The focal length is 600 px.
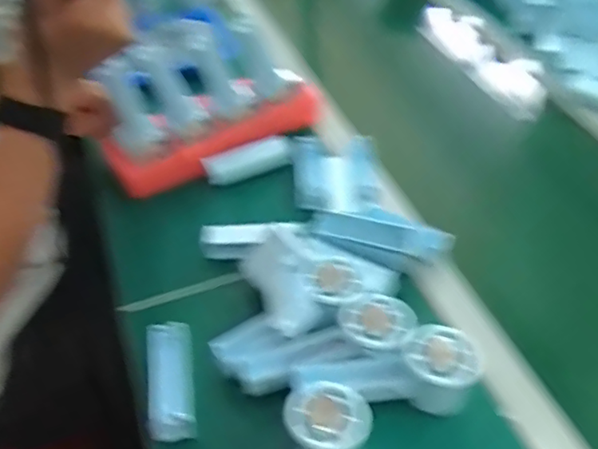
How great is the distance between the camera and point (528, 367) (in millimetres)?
1058

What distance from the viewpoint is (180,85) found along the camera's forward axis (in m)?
0.939

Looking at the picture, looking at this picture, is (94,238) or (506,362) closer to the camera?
(94,238)

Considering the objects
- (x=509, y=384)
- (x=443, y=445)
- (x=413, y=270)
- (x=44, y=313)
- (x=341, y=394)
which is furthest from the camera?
(x=509, y=384)

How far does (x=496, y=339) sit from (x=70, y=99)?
0.783 metres

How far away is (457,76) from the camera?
120.2 cm

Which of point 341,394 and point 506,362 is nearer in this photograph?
point 341,394

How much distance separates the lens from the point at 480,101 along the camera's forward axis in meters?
1.218

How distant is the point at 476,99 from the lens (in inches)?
48.04

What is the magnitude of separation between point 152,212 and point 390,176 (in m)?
0.707

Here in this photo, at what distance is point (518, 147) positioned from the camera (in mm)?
1209

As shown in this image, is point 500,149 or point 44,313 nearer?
point 44,313

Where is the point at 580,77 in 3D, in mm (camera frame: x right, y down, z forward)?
(402, -210, 861)

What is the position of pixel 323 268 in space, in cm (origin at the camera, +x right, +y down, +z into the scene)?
(2.4, 4.2, 57.7)

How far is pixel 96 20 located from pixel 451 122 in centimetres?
92.6

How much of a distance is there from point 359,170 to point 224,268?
194mm

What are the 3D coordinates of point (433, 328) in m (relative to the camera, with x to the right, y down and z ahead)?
(0.117, 0.090, 0.523)

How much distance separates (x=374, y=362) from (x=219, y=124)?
38.0 cm

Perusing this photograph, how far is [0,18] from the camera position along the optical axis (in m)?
1.183

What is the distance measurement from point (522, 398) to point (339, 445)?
2.004 feet

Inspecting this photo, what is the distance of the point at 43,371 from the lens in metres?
0.909

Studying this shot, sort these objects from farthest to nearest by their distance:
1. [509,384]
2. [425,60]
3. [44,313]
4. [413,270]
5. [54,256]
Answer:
[425,60] → [509,384] → [44,313] → [54,256] → [413,270]

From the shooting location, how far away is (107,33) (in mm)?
500
